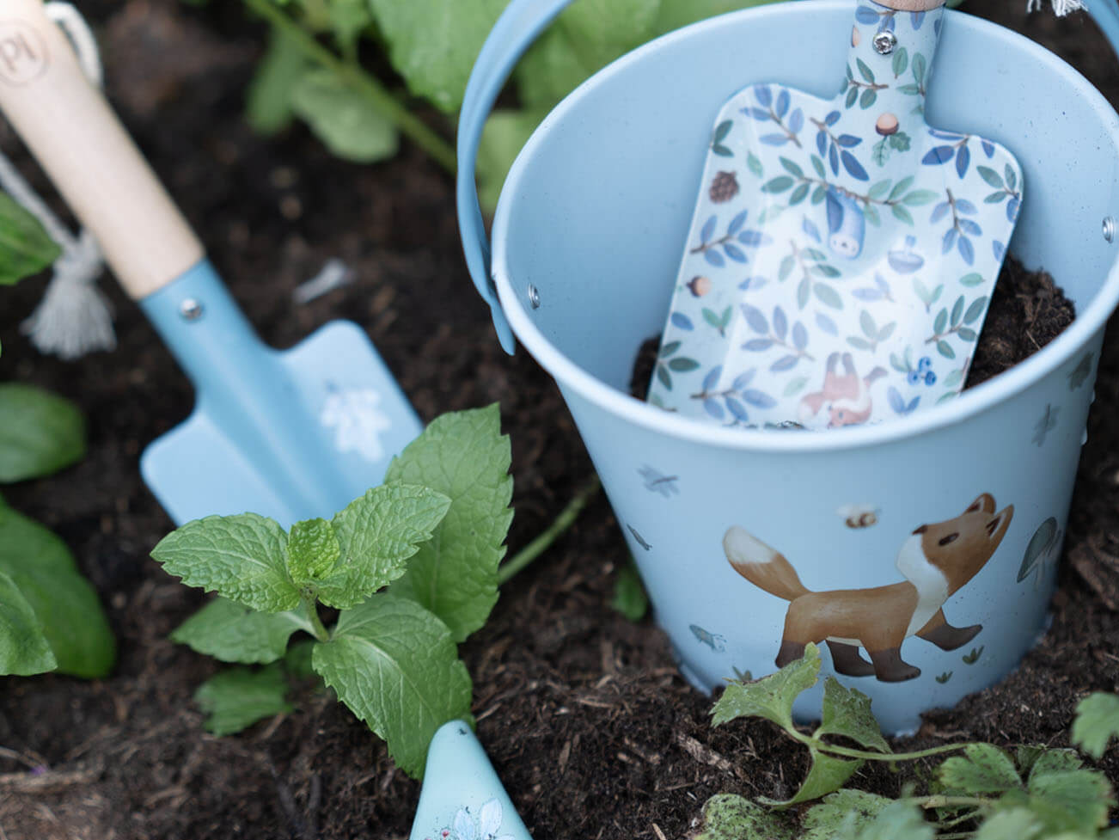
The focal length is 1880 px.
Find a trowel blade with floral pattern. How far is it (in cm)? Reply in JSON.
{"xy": [839, 245], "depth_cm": 47.9}
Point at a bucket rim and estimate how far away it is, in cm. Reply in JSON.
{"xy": [865, 432], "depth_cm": 36.1}
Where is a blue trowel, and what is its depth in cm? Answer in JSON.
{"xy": [167, 270], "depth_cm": 53.0}
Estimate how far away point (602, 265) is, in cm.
47.0
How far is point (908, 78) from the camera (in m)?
0.440
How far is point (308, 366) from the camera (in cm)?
54.8
